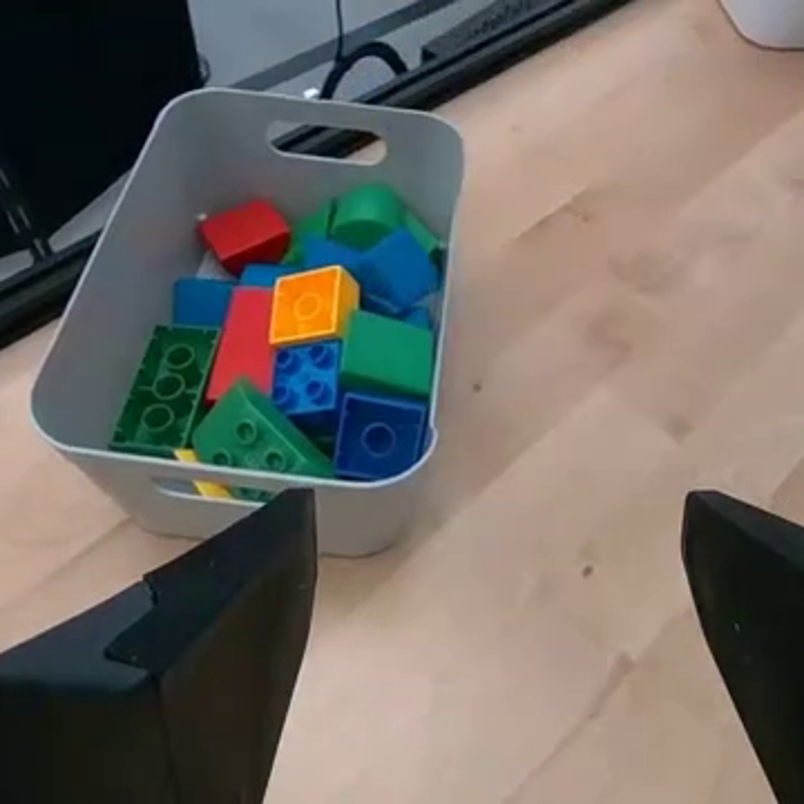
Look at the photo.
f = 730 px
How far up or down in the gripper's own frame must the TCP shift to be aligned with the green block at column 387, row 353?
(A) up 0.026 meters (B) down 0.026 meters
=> (B) down 0.026 meters
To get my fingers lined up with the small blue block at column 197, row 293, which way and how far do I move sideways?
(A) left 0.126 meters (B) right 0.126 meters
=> (A) left 0.126 meters
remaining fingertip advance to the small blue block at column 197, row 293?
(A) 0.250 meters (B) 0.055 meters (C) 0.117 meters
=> (A) 0.250 meters
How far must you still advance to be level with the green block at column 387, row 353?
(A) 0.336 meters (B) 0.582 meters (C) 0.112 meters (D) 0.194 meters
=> (D) 0.194 meters
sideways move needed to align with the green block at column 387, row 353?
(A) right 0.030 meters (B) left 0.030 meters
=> (B) left 0.030 meters
